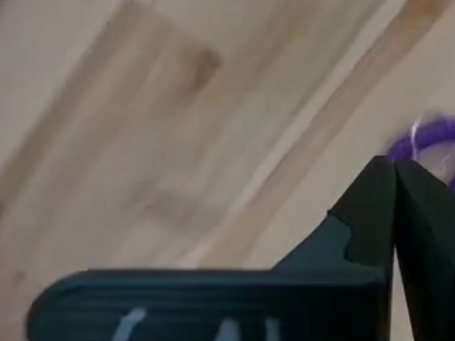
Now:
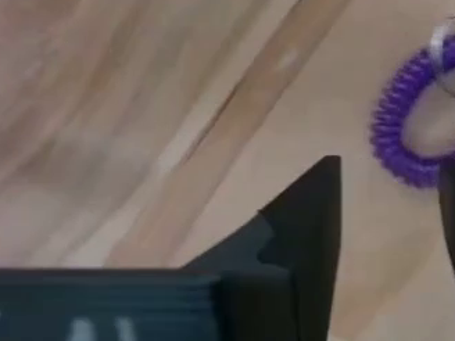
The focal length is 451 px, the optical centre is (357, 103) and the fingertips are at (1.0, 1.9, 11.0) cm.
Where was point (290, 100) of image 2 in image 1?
[319, 165]
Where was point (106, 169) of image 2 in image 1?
[199, 210]
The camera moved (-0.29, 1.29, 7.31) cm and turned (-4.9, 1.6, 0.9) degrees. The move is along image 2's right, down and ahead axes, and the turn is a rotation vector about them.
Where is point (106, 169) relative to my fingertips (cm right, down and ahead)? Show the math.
In image 1: (199, 210)
Lens distortion: small
Corrected for the turn = (199, 210) rotated by (4.9, -1.6, -0.9) degrees = (189, 173)
Shift in x = 189 - 106 = 83 px
Pixels from centre = 189 - 357 = -168 px
Depth = (focal length * move right - pixels from centre * move ahead) / shift = (451 * (-0.29) - (-168) * 7.31) / 83 = (-130.79 - (-1228.08)) / 83 = 1097.29 / 83 = 13.2 cm
Right of the camera = (x - centre x) * depth / focal length = (106 - 357) * 13.2 / 451 = -7.3 cm
Down from the camera = (y - centre y) * depth / focal length = (169 - 103) * 13.2 / 451 = 1.9 cm
From the fingertips = (right, down, depth) - fingertips = (-7.3, 1.9, 13.2) - (1.0, 1.9, 11.0) = (-8.3, 0.0, 2.2) cm
If I closed now, would that point be between the fingertips? no
